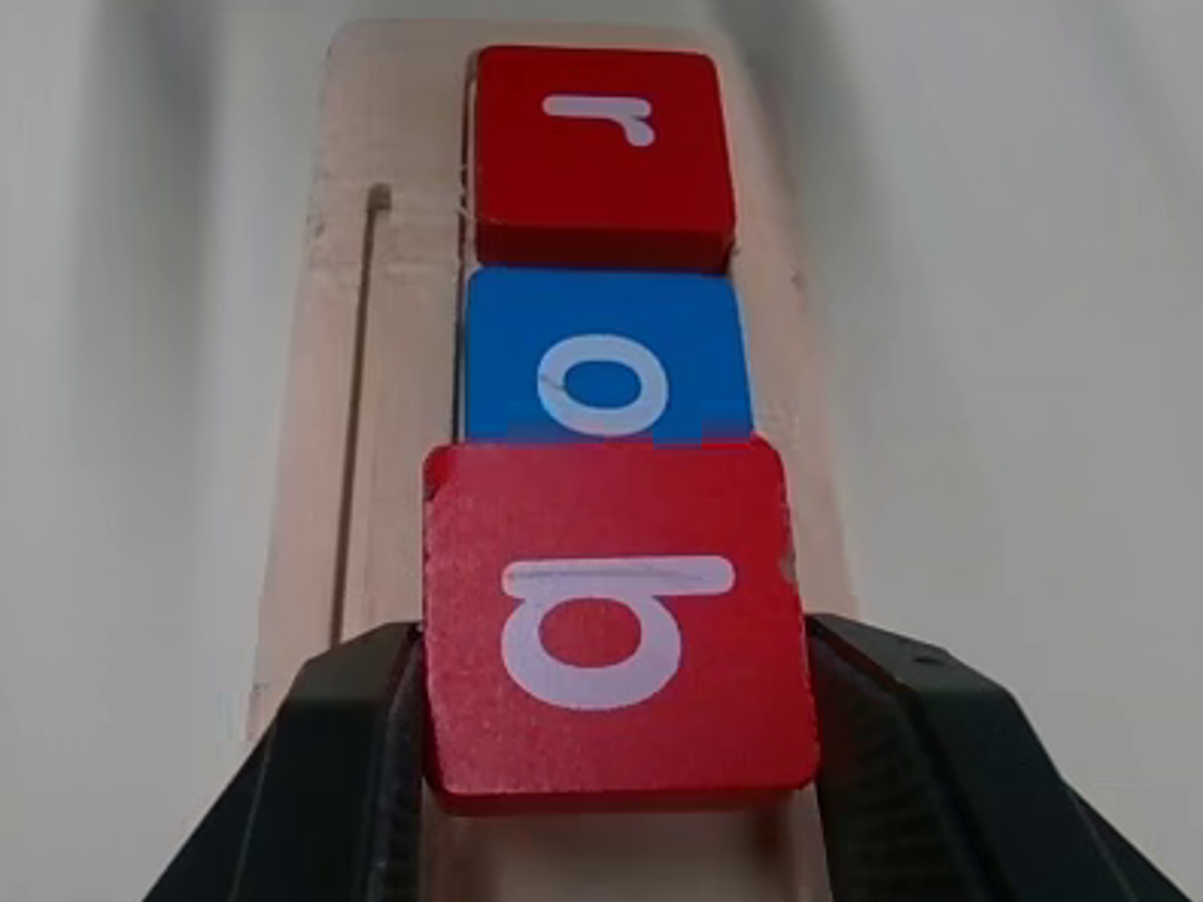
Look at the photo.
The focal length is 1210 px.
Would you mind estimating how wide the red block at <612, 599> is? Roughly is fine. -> 3 centimeters
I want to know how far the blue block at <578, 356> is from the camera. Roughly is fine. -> 12 centimeters
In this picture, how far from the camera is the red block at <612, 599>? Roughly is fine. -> 9 centimeters
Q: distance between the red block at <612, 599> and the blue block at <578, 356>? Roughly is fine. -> 3 centimeters
